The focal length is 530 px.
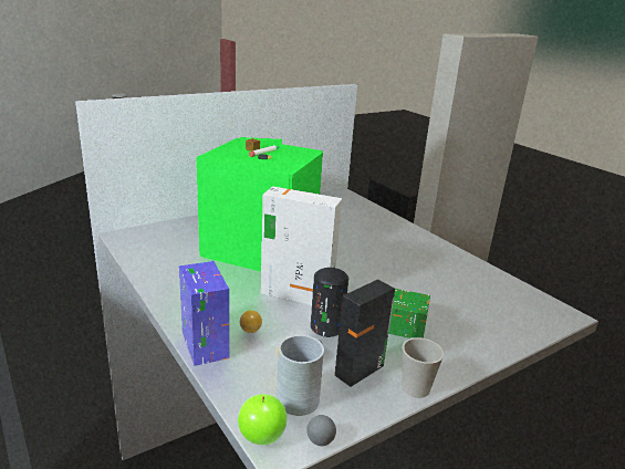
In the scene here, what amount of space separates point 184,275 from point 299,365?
26.6 centimetres

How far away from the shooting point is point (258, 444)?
0.759m

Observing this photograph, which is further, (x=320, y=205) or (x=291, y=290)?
(x=291, y=290)

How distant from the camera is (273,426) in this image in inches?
29.53

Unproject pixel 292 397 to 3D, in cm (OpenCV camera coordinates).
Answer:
(-3.1, 25.2, 82.2)

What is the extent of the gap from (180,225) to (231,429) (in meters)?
0.758

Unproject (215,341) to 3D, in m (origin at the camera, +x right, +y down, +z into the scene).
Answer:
(-0.169, 0.186, 0.922)

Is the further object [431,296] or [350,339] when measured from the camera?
[431,296]

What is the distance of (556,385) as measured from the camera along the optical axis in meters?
2.190

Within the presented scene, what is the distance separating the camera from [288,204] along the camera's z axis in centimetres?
104.7

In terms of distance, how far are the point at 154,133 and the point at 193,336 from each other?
65.8 cm

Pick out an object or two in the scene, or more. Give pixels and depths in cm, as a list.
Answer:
- box (205,312): 88.8 cm
- ball (250,321): 99.9 cm
- can (327,301): 98.9 cm

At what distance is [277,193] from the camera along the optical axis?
3.499ft

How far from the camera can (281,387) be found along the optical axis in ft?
2.720

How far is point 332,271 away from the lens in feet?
3.325

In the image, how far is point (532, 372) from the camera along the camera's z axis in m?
2.257

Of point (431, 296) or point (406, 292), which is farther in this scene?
point (431, 296)

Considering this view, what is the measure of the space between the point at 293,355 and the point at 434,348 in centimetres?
23.7
